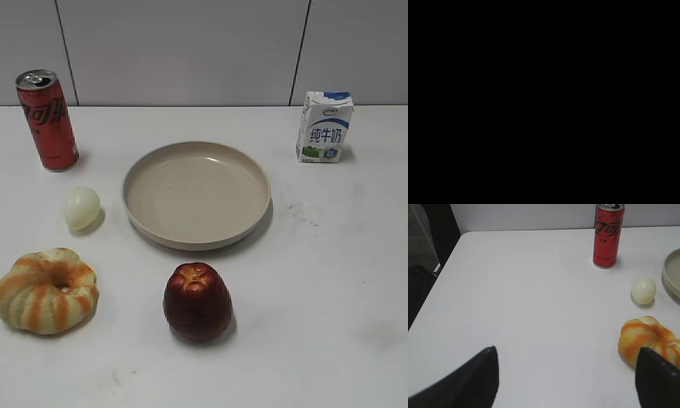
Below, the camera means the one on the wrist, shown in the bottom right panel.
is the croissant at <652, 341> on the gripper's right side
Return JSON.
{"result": true}

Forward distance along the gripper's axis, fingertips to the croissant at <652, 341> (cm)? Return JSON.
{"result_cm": 21.6}

